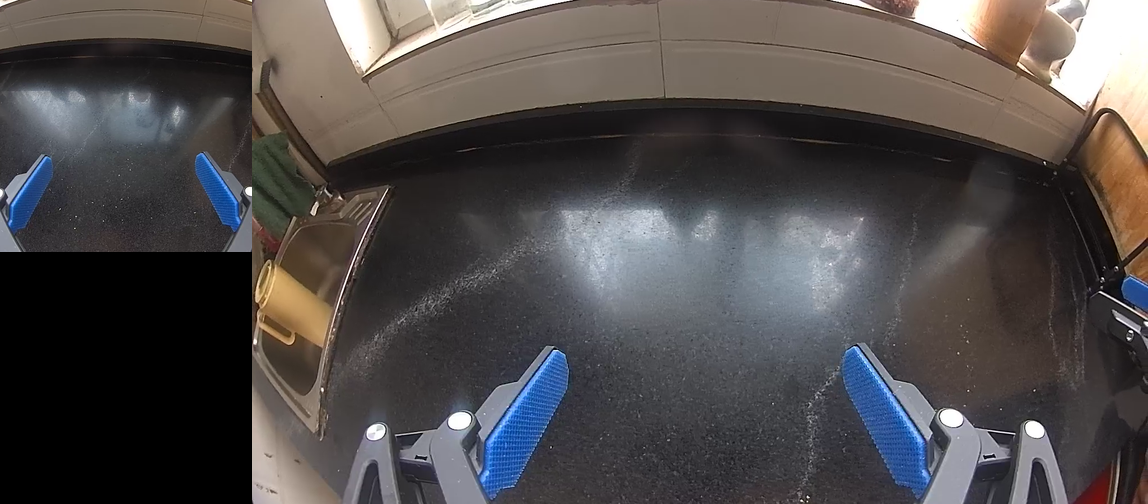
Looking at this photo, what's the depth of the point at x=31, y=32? 13.2 in, roughly.
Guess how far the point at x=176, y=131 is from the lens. Maybe 11.8 in.
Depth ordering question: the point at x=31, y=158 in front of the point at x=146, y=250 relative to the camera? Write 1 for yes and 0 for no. 0
